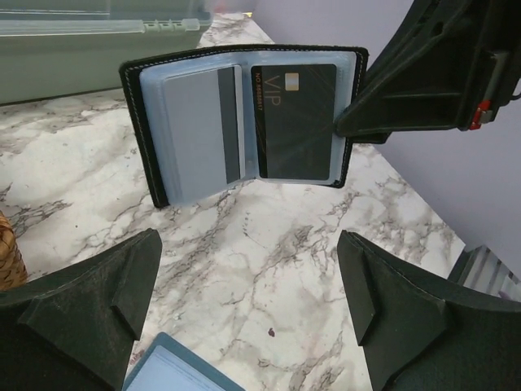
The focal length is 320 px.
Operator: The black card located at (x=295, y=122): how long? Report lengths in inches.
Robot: Maybe 3.2 inches.
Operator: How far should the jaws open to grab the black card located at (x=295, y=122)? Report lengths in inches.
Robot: Approximately 2.0 inches.
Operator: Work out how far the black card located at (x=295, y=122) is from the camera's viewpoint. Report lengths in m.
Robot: Roughly 0.216 meters from the viewpoint.
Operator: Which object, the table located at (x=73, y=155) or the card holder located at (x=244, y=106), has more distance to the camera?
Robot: The table is the more distant one.
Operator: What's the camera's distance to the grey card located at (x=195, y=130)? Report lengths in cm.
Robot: The depth is 20.5 centimeters.
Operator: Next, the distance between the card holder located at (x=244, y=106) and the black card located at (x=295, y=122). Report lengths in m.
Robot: Estimated: 0.036 meters.
